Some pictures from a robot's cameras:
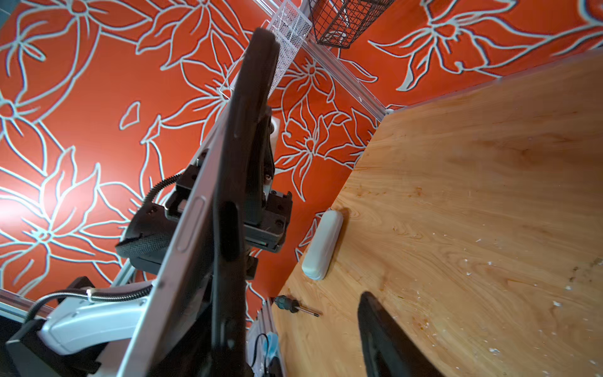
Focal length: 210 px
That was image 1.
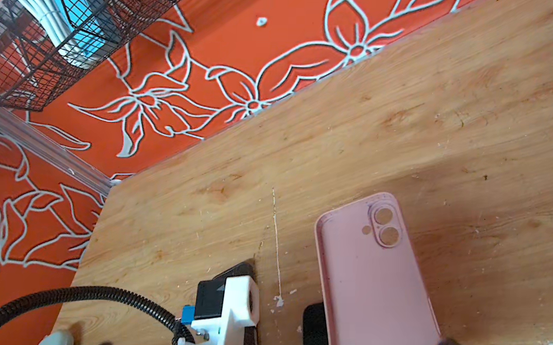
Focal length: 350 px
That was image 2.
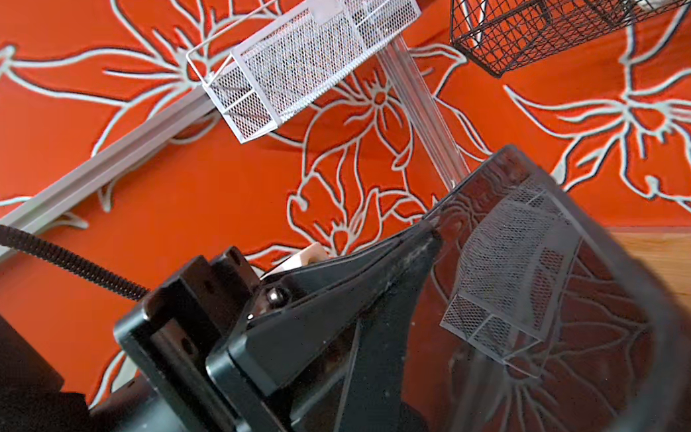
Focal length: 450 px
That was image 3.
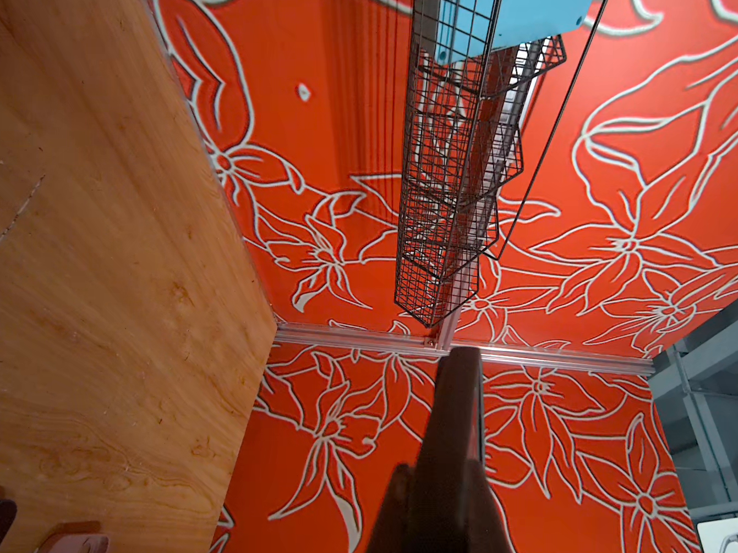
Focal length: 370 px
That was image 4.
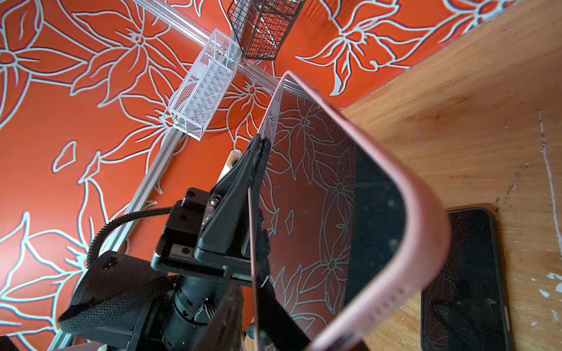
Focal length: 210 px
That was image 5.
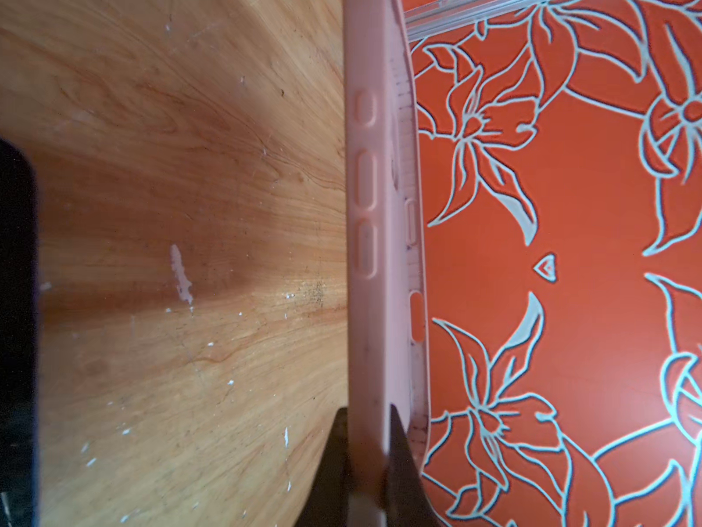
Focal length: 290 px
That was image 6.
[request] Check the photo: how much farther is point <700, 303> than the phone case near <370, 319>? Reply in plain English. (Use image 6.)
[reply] 33.4 centimeters farther.
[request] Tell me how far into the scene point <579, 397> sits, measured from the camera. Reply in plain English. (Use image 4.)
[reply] Somewhere near 83.5 centimeters.
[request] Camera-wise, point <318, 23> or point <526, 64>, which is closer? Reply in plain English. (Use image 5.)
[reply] Point <526, 64>, I think.
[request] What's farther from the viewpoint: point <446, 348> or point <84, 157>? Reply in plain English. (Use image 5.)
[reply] Point <84, 157>.
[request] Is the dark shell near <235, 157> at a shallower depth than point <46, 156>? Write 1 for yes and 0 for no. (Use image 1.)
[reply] 1
